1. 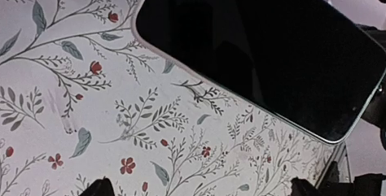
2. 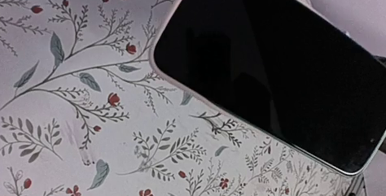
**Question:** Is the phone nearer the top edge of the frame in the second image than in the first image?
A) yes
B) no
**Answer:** B) no

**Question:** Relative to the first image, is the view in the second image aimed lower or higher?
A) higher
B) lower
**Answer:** A) higher

